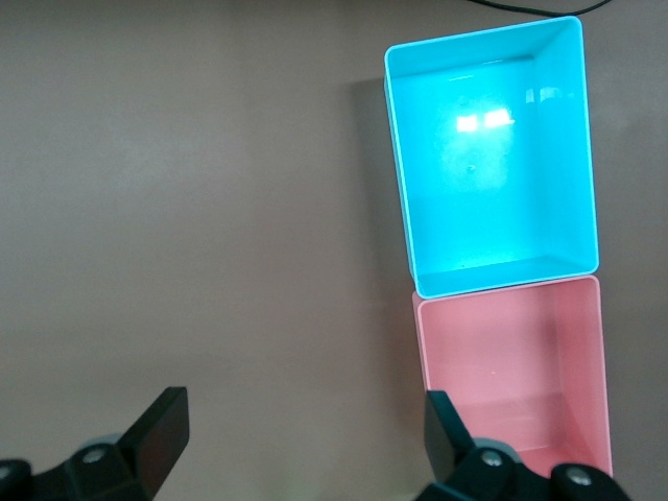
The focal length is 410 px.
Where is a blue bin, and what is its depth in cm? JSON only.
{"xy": [487, 104], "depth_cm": 59.5}
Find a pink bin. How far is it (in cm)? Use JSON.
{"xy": [514, 354], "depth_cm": 64.3}
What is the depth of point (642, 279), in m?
0.62
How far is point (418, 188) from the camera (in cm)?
61.3
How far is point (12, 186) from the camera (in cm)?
61.6
